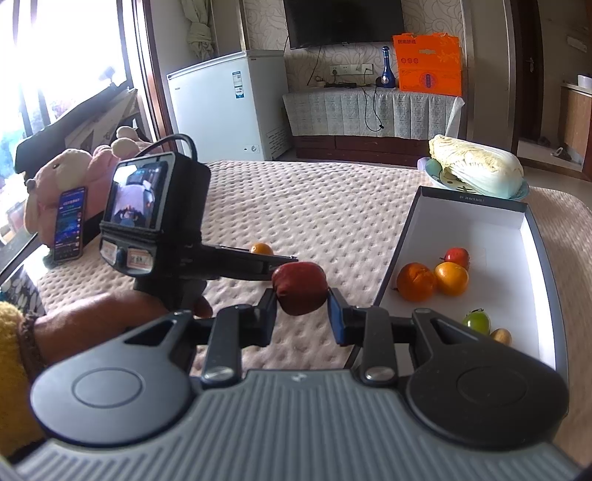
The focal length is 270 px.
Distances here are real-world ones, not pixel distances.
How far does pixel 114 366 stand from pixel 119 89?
5.089 feet

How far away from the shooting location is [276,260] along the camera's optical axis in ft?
0.700

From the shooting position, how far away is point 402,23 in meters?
1.459

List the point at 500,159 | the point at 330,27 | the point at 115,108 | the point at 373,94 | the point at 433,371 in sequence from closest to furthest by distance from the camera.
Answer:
the point at 433,371, the point at 500,159, the point at 115,108, the point at 373,94, the point at 330,27

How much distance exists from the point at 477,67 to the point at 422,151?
843 millimetres

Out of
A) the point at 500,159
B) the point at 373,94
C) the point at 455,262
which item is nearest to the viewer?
the point at 455,262

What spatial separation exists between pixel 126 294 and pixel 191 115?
217.9cm

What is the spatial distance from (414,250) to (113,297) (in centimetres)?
30.8

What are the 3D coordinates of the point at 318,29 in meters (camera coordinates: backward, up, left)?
(-1.739, 1.537, -0.148)

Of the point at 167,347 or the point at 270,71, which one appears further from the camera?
the point at 270,71

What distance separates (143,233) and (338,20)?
219.4 centimetres

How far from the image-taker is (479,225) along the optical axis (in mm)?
329

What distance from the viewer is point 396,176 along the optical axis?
0.498 m

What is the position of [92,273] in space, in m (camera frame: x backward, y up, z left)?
(-0.349, -0.076, 0.338)

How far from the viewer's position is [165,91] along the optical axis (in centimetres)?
201.2

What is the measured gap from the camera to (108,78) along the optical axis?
1014mm

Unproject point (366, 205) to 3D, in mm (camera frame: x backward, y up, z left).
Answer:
(-426, 34, -105)

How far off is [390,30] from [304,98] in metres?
0.845

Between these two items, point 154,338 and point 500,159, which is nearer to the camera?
point 154,338

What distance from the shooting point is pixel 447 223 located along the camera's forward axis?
34.3cm

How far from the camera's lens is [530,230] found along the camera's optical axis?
264 millimetres

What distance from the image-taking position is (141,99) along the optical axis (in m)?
1.985
